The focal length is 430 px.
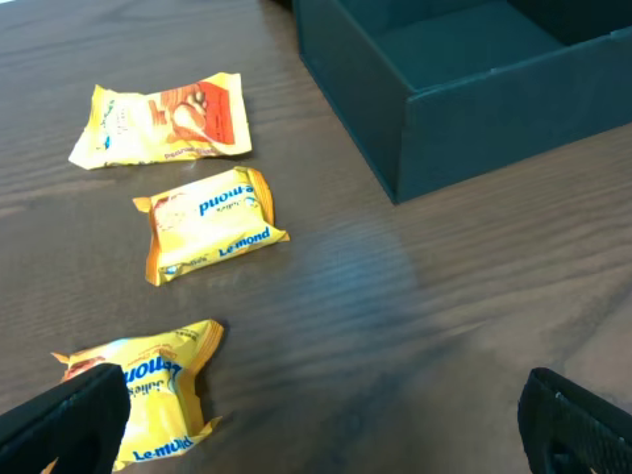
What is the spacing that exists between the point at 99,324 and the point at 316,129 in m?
0.188

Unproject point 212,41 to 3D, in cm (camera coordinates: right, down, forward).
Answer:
(-9.5, -18.0, 39.4)

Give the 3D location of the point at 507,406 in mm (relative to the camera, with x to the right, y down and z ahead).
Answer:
(86, 76, 189)

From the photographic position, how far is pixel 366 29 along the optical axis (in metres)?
0.359

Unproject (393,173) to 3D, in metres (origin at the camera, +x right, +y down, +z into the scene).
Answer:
(0.045, -0.037, 0.247)

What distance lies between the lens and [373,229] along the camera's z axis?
25.2cm

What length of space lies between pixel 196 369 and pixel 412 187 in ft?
0.508

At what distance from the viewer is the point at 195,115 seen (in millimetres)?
281

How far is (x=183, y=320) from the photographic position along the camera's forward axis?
22.7cm

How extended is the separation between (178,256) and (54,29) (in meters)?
0.360

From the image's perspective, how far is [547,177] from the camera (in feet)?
0.868

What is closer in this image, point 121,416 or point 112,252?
point 121,416

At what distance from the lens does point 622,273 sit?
221mm

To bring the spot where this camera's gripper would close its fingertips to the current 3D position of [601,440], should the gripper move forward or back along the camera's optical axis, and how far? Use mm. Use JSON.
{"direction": "back", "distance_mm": 27}

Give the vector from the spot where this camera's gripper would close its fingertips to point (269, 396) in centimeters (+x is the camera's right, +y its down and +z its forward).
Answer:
(-2.2, 4.1, 10.5)

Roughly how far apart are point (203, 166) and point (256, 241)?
8.8 centimetres

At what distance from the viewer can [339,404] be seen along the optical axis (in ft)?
0.642

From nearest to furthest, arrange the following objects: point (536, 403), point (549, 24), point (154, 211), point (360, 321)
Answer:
point (536, 403), point (360, 321), point (154, 211), point (549, 24)

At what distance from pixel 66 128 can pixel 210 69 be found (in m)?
0.125

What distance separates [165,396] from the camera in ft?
0.597

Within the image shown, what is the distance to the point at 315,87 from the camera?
0.338 metres

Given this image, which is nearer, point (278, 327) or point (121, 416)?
point (121, 416)

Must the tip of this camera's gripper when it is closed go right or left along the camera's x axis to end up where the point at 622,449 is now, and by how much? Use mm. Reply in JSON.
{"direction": "right", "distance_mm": 47}

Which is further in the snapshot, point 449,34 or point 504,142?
point 449,34

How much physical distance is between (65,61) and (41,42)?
5.3 centimetres

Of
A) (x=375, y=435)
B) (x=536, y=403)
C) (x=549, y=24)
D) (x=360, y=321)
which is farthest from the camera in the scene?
(x=549, y=24)

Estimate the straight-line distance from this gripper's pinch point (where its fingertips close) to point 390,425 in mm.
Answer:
111
